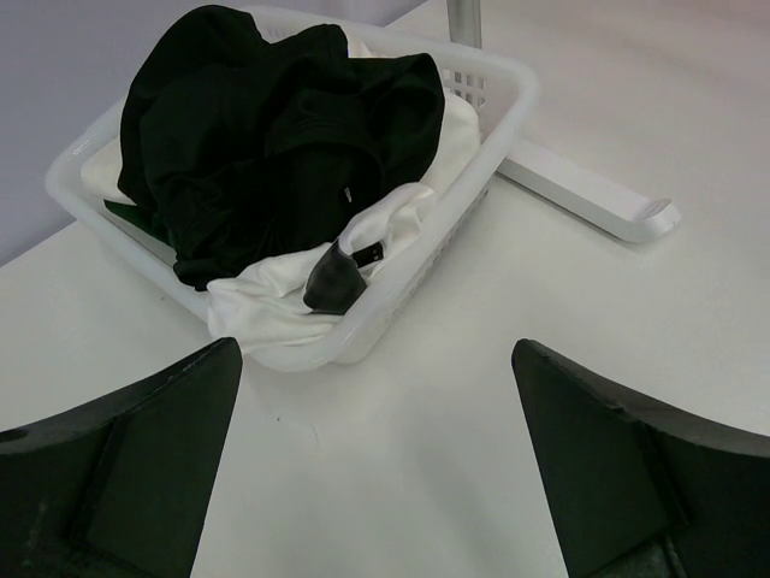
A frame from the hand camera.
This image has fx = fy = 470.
Q: The black garment at pixel (x=258, y=143) is where the white basket at pixel (x=498, y=84) has to end up. Which way does it move, left or right?
[A] left [B] right
A: [A] left
Q: Would a 10 centimetres forward shift leave the gripper's fingertips beyond the black garment at pixel (x=258, y=143)?
[A] Yes [B] No
A: [B] No
Q: Moving forward 16 centimetres, would the gripper's fingertips stop short of the white basket at pixel (x=498, y=84)?
[A] Yes [B] No
A: [A] Yes
